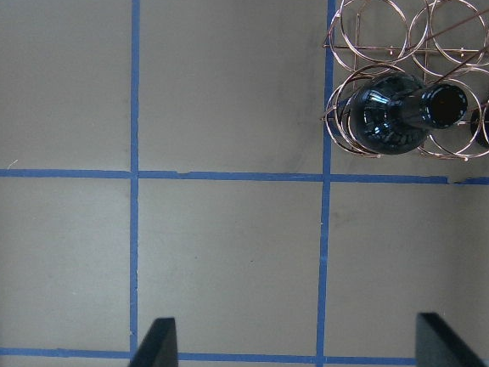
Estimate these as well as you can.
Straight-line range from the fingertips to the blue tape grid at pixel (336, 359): 408 mm.
